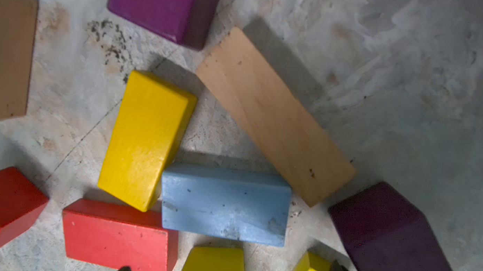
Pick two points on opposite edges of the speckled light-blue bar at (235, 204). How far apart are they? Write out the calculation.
True span ≈ 6.0 cm
Opposite edges: (162, 193), (288, 212)
Span in pixels = sqrt((288 - 162)^2 + (212 - 193)^2) = 127 px
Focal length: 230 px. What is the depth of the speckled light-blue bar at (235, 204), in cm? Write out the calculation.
Distance from the camera = focal length * true span / span in pixels = 230 * 6.0 / 127 = 10.9 cm
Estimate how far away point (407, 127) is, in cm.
10.4
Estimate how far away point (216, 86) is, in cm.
9.8
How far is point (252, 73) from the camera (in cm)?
9.4
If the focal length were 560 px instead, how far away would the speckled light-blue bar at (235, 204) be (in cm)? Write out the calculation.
Distance from the camera = focal length * true span / span in pixels = 560 * 6.0 / 127 = 26.5 cm
